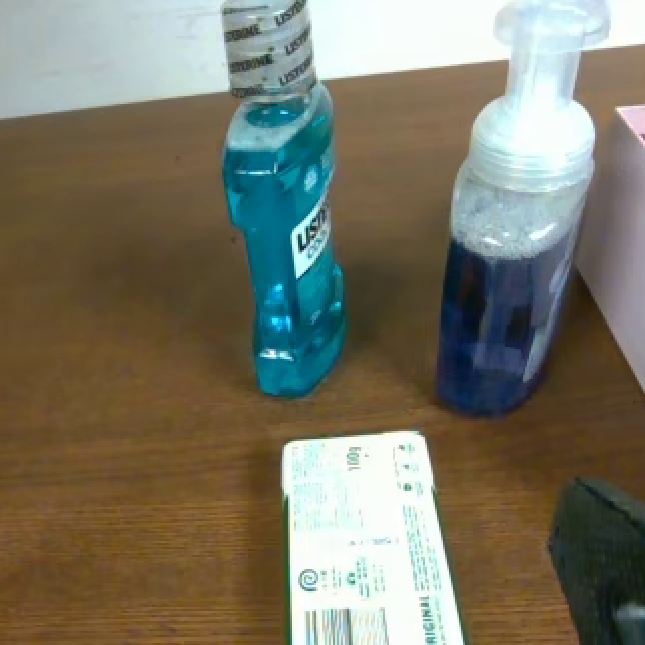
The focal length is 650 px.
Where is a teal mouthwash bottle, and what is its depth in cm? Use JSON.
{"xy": [277, 163], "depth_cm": 23.6}
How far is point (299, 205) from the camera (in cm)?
25.1
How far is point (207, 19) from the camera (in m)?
0.55
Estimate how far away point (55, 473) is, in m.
0.30
